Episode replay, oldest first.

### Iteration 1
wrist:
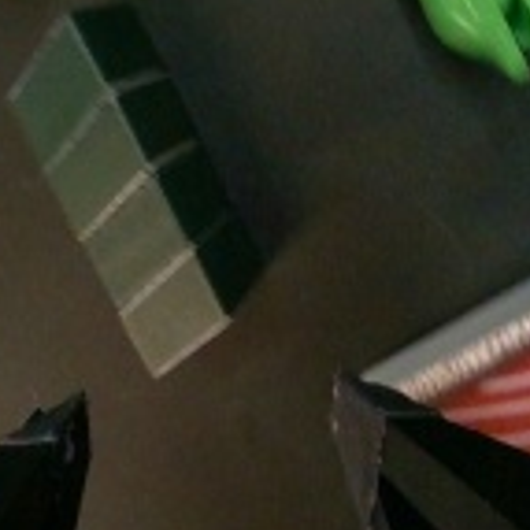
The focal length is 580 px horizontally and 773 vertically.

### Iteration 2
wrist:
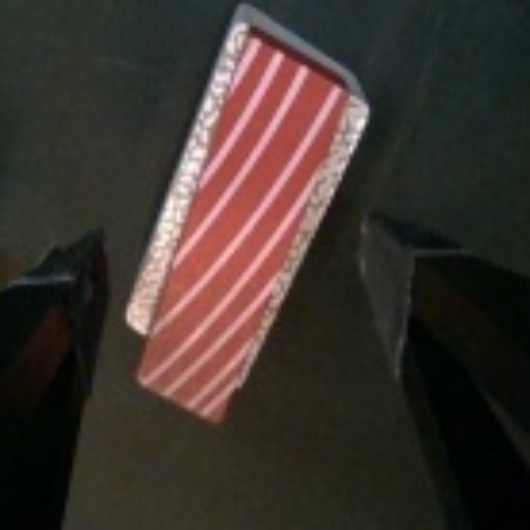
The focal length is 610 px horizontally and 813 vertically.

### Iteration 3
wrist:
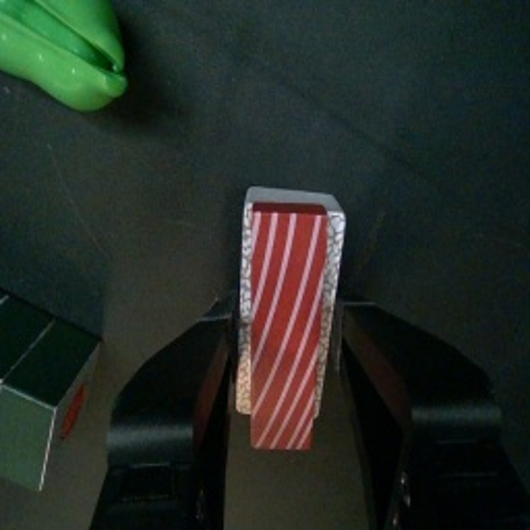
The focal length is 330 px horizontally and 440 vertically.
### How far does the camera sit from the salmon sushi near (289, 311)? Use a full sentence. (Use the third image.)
The camera is separated from the salmon sushi near (289, 311) by 11.8 cm.

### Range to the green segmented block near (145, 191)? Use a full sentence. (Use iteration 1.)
The camera is separated from the green segmented block near (145, 191) by 17.5 cm.

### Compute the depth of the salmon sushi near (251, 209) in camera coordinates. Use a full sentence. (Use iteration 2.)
Relative to the camera, the salmon sushi near (251, 209) sits at a depth of 14.3 cm.

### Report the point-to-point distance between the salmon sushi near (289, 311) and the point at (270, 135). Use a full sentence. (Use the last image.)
The distance separating the salmon sushi near (289, 311) and the point at (270, 135) is roughly 5.0 cm.

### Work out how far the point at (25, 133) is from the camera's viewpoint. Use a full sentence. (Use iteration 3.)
The distance from the camera to the point at (25, 133) is 12.5 cm.

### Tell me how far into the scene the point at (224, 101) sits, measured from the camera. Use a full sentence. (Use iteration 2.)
The image puts the point at (224, 101) at a depth of 13.6 cm.

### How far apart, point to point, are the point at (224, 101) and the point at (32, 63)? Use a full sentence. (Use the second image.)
Going straight from the point at (224, 101) to the point at (32, 63) covers 5.9 cm.

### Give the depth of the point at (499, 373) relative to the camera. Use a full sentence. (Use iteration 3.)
Along the camera's viewing axis, the point at (499, 373) is 14.5 cm out.

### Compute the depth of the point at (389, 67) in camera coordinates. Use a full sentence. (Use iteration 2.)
From where the picture was taken, the point at (389, 67) is about 15.5 cm away.

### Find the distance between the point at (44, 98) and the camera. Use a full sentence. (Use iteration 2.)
The point at (44, 98) lies at roughly 15.9 cm from the camera.

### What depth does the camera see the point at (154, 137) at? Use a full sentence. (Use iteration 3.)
From where the picture was taken, the point at (154, 137) is about 12.4 cm away.

